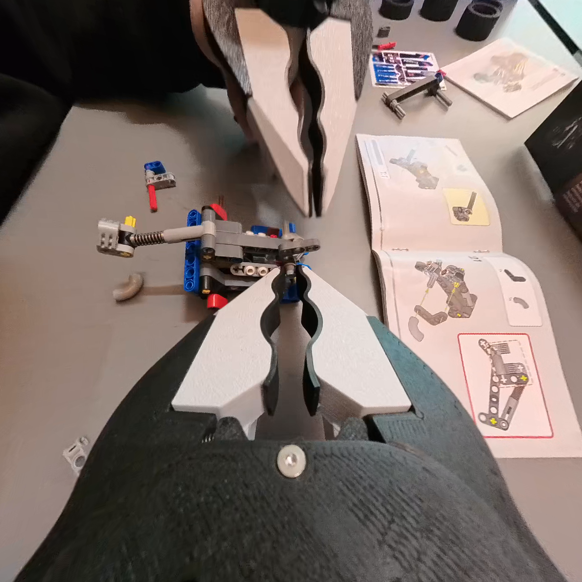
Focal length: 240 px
The camera is separated from the toy brick model at pixel (226, 245) by 14 cm.
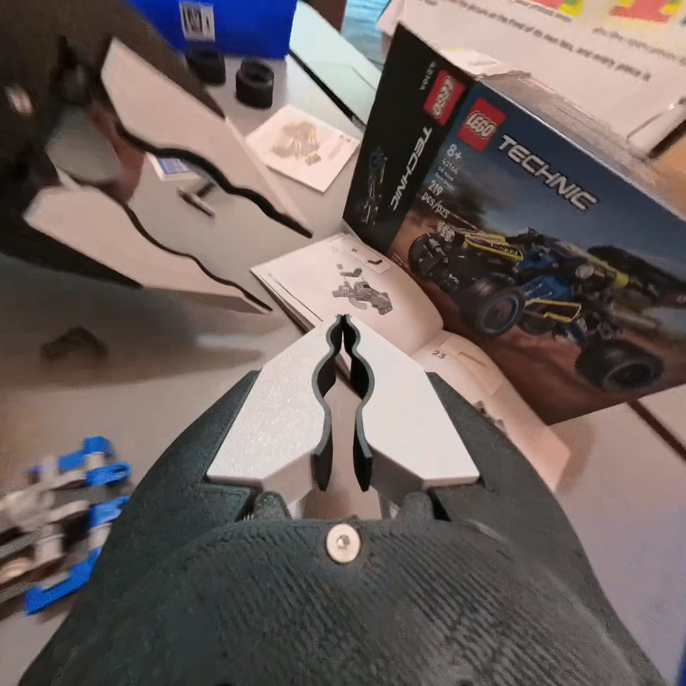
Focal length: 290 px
The camera is separated from the loose sheet at pixel (304, 148) by 33 cm.
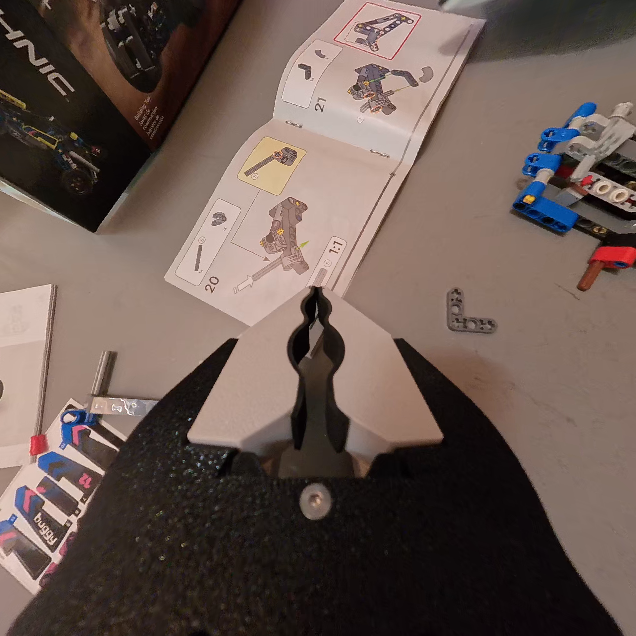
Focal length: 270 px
The camera is separated from the open instruction booklet at pixel (309, 165) by 17 cm.
